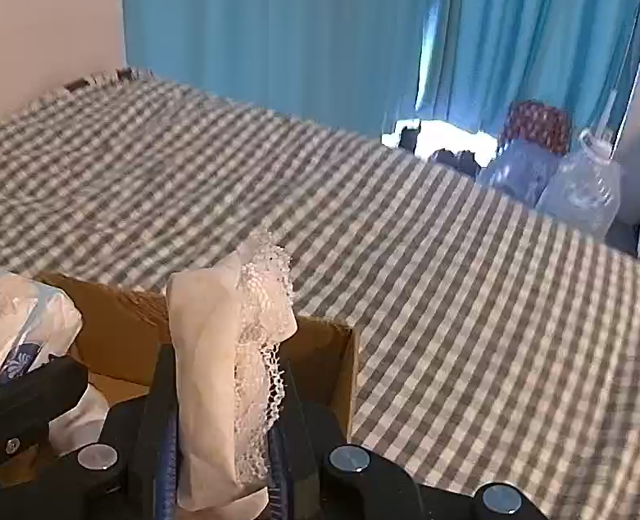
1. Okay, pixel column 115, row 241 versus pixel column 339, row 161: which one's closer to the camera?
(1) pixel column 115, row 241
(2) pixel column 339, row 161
(1) pixel column 115, row 241
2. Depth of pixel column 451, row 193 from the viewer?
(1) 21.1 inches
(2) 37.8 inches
(1) 21.1 inches
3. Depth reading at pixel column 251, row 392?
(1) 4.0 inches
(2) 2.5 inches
(1) 4.0 inches
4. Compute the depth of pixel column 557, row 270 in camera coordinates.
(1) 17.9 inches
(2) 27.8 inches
(1) 17.9 inches
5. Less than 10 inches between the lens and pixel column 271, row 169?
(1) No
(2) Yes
(1) No
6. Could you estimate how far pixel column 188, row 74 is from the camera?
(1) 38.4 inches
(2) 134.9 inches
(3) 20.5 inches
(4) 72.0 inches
(1) 38.4 inches
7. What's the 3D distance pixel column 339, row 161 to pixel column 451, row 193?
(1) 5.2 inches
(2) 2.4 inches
(1) 5.2 inches
